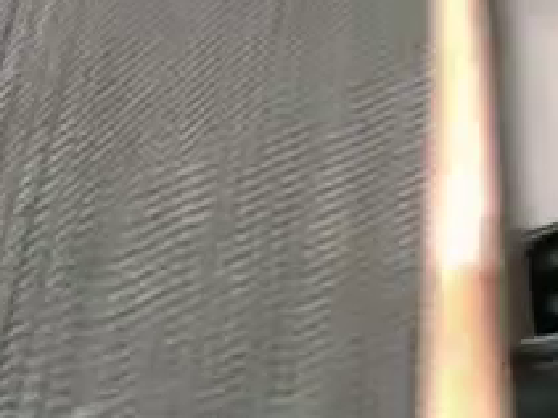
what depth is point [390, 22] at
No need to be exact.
0.38m.
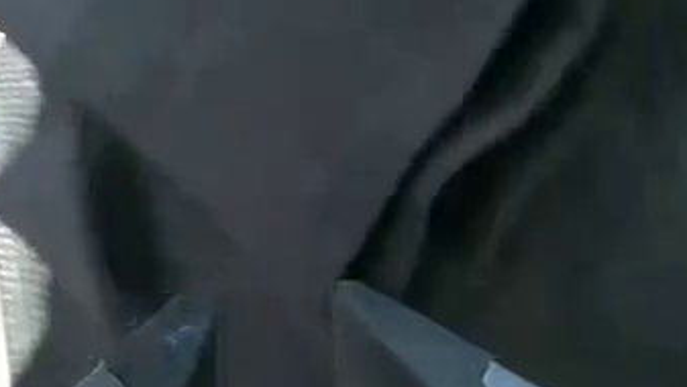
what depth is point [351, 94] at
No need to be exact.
0.15m.
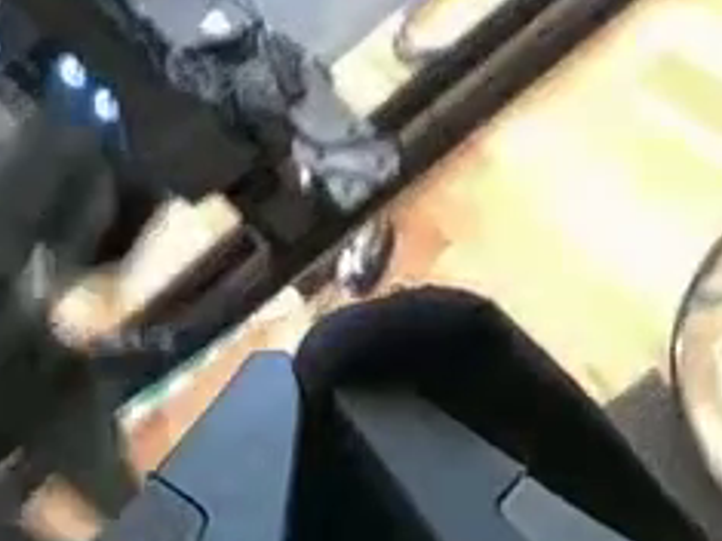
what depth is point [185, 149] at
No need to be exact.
0.64m.
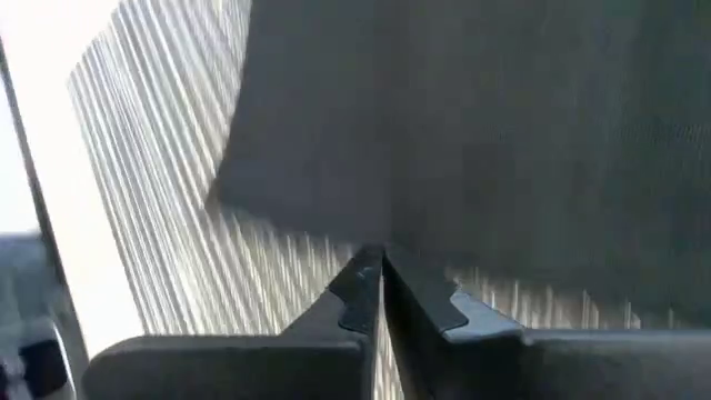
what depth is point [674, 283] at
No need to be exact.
0.08m.
